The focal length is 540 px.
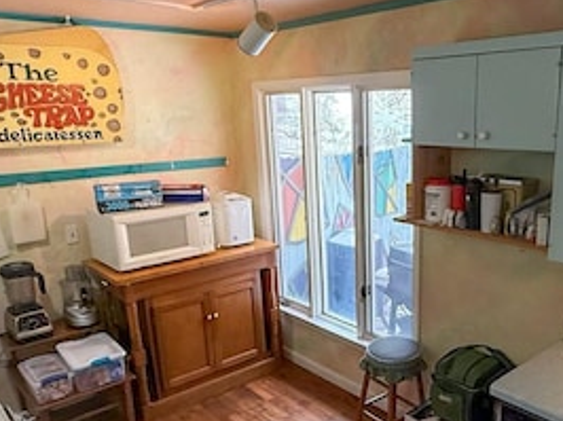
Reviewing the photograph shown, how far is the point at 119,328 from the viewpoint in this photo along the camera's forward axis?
3484 millimetres

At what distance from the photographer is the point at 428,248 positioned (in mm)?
2841

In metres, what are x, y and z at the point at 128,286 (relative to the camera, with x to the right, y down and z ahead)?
(-0.82, 0.45, 3.24)

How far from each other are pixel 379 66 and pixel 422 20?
1.14ft

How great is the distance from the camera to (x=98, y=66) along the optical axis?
3.59m

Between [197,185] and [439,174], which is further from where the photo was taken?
[197,185]

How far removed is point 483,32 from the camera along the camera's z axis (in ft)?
7.90

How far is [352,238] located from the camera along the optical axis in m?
3.53

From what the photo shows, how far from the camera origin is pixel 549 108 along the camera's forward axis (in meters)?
1.91

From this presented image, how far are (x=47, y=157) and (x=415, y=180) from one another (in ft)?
7.26

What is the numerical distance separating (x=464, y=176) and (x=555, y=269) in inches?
24.6

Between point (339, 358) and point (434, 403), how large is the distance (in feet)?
3.91

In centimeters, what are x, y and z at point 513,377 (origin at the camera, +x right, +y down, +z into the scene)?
(89, 64, 190)

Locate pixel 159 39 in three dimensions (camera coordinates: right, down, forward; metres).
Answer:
(-0.72, -1.07, 3.79)

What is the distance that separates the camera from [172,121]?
3909 millimetres

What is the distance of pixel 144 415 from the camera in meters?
3.38

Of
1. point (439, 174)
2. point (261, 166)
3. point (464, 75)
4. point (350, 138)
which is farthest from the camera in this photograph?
point (261, 166)

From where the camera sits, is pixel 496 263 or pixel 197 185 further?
pixel 197 185

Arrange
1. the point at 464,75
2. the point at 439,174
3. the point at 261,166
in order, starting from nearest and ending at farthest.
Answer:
the point at 464,75, the point at 439,174, the point at 261,166

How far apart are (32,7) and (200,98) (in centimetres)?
109

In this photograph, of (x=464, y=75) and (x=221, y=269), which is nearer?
(x=464, y=75)

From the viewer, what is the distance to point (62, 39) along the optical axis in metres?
3.48

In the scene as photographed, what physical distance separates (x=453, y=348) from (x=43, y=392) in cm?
214
